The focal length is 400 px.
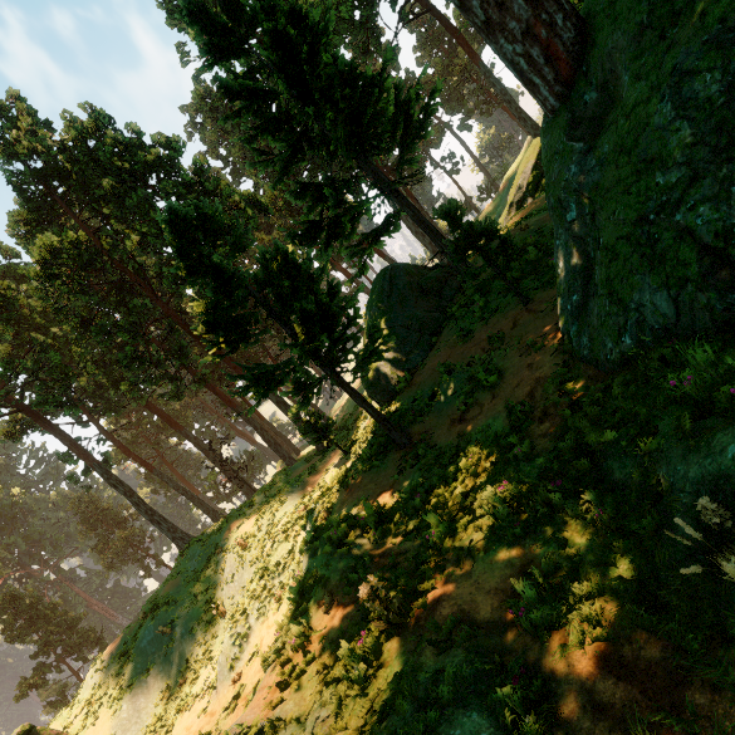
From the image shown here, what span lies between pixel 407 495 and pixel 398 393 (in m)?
5.89

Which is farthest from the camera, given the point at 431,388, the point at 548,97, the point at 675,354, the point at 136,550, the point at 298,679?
the point at 136,550

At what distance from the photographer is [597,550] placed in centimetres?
454

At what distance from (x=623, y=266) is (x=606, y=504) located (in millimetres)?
3657

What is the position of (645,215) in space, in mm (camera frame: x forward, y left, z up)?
(5807, -3949, 2149)

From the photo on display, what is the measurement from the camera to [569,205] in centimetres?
839

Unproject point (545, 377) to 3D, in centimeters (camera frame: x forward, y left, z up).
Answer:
(834, -370, -22)

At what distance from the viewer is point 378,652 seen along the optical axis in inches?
221

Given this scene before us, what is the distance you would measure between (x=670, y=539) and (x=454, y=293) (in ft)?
43.9

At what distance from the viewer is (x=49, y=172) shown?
24200mm

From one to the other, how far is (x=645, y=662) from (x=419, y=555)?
409 centimetres

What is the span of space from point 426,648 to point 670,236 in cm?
610

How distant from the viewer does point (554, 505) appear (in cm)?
542

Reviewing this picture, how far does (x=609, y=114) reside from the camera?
776 centimetres

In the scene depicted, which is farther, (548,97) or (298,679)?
(548,97)

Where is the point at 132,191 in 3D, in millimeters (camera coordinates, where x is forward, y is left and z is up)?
(22329, 12928, 9644)

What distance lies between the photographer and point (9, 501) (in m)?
64.8

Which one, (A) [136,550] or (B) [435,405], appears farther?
(A) [136,550]

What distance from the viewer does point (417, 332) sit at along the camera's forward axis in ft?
50.3

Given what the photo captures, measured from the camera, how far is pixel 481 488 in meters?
7.22

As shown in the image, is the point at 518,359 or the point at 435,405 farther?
the point at 435,405

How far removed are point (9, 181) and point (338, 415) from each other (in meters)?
35.5

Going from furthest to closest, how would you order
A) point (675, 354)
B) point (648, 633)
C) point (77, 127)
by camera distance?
1. point (77, 127)
2. point (675, 354)
3. point (648, 633)
